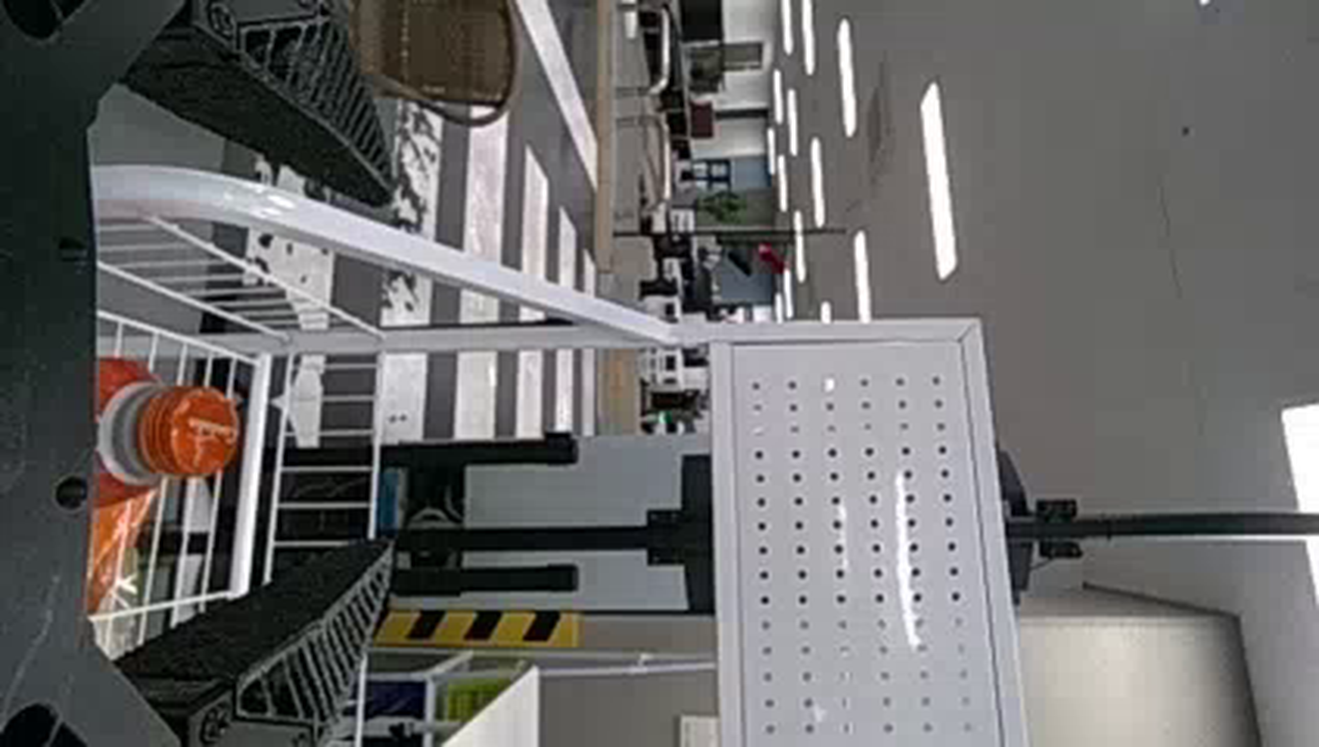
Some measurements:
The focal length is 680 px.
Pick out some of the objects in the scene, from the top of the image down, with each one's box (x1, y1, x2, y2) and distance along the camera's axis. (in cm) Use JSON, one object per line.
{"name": "brown wicker chair", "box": [352, 0, 523, 128], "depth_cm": 168.6}
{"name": "white perforated metal panel", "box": [715, 342, 1020, 747], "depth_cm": 44.1}
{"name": "orange bottle", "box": [87, 358, 240, 610], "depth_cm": 26.2}

